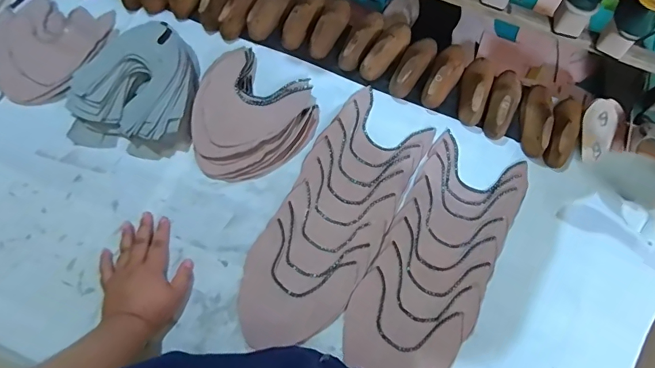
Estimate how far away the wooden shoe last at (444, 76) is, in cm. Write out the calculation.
Edges: (464, 43), (424, 107)
Physical span ≈ 13.4 cm
Apparent span = sqrt((464 - 424)^2 + (107 - 43)^2) = 75 px
Focal length ≈ 430 px
Depth = focal length * physical span / apparent span = 430 * 13.4 / 75 = 76.8 cm
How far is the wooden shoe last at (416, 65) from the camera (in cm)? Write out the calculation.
Edges: (431, 38), (391, 95)
Physical span ≈ 12.4 cm
Apparent span = sqrt((431 - 391)^2 + (95 - 38)^2) = 70 px
Depth = focal length * physical span / apparent span = 430 * 12.4 / 70 = 76.2 cm
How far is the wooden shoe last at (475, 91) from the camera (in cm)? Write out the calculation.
Edges: (484, 57), (463, 124)
Physical span ≈ 12.4 cm
Apparent span = sqrt((484 - 463)^2 + (124 - 57)^2) = 70 px
Depth = focal length * physical span / apparent span = 430 * 12.4 / 70 = 76.2 cm
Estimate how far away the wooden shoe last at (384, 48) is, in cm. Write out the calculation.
Edges: (406, 24), (365, 80)
Physical span ≈ 12.6 cm
Apparent span = sqrt((406 - 365)^2 + (80 - 24)^2) = 69 px
Depth = focal length * physical span / apparent span = 430 * 12.6 / 69 = 78.5 cm
